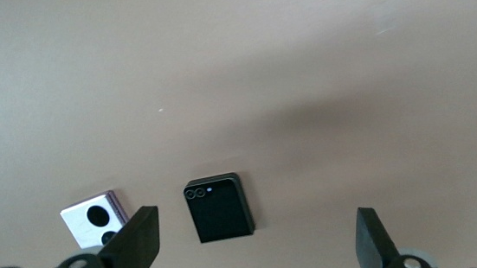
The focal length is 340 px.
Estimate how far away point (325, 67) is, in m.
0.378
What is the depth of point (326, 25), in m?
0.368
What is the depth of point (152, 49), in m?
0.394
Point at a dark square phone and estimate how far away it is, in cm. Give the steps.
Position in the image: (216, 201)
Edge pixels: (192, 216), (245, 199)
Apparent span = √((245 − 192)² + (216 − 199)²) = 56 px
Actual span ≈ 7.2 cm
Depth = focal length × actual span / apparent span = 340 × 7.2 / 56 = 43.7 cm
